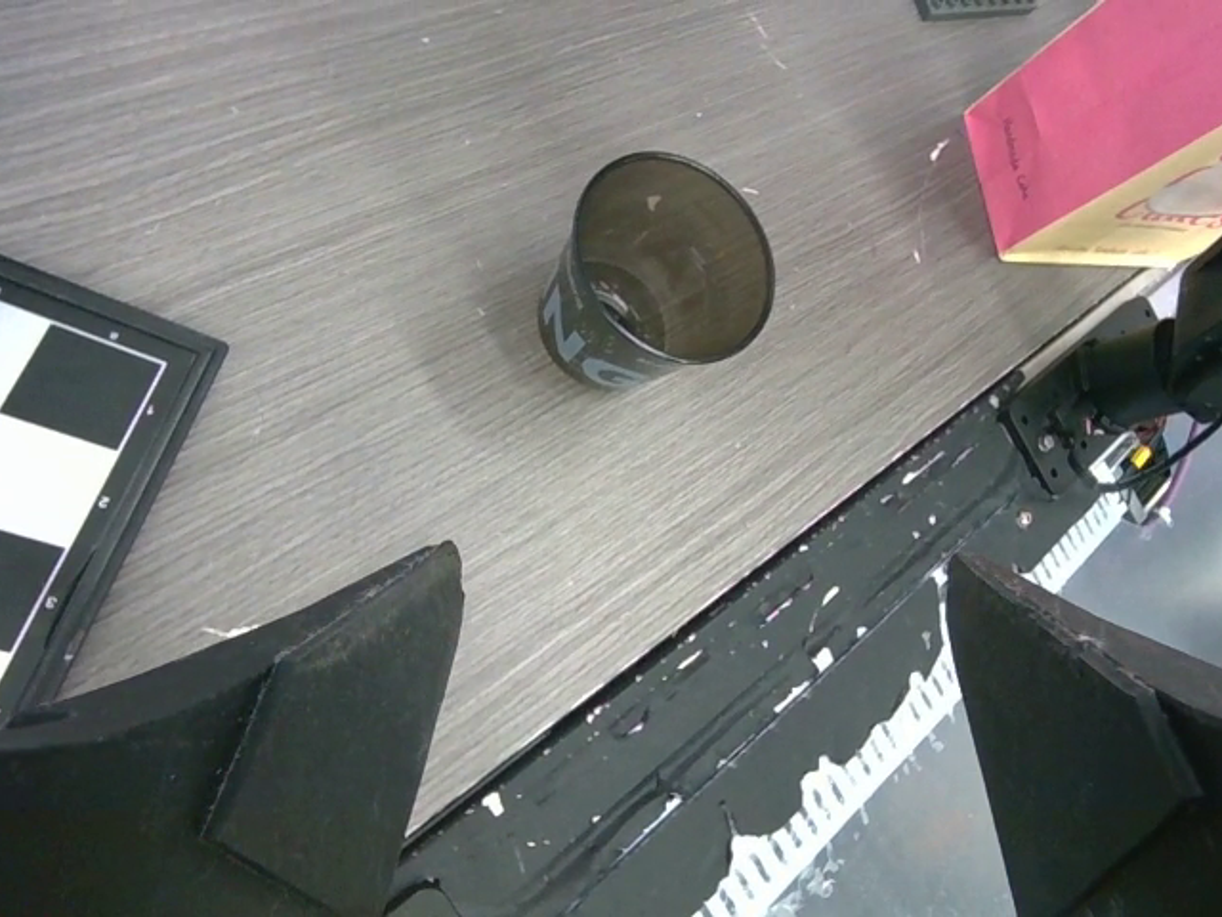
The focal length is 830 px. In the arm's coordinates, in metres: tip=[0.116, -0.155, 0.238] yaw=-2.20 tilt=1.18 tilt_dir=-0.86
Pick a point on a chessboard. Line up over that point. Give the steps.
Chessboard: pixel (56, 381)
Going straight down, the gripper lands at: (443, 625)
Offset right in the image ≈ -0.140 m
Offset up in the image ≈ 0.078 m
Image right, in the arm's axes = (cos(yaw), sin(yaw)) = (cos(-2.20), sin(-2.20)) = (-0.589, -0.808)
Image up, in the arm's axes = (-sin(yaw), cos(yaw)) = (0.808, -0.589)
Move = offset right × image right + offset up × image up = -0.140 × (-0.589, -0.808) + 0.078 × (0.808, -0.589) = (0.145, 0.067) m
New position = tip + move = (0.116, -0.155) + (0.145, 0.067) = (0.261, -0.088) m
Length of the move = √(0.145² + 0.067²) = 0.160 m
Lined up to begin with (within 0.02 m)? 0.160 ≥ 0.02, so no
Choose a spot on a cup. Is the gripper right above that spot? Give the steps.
Cup: pixel (657, 304)
Going straight down, the gripper lands at: (443, 625)
Offset right in the image ≈ 0.084 m
Offset up in the image ≈ 0.154 m
Image right, in the arm's axes = (cos(yaw), sin(yaw)) = (cos(-2.20), sin(-2.20)) = (-0.589, -0.808)
Image up, in the arm's axes = (-sin(yaw), cos(yaw)) = (0.808, -0.589)
Move = offset right × image right + offset up × image up = 0.084 × (-0.589, -0.808) + 0.154 × (0.808, -0.589) = (0.075, -0.159) m
New position = tip + move = (0.116, -0.155) + (0.075, -0.159) = (0.191, -0.314) m
Length of the move = √(0.075² + (-0.159)²) = 0.176 m
Lined up (within 0.02 m)? 0.176 ≥ 0.02, so no
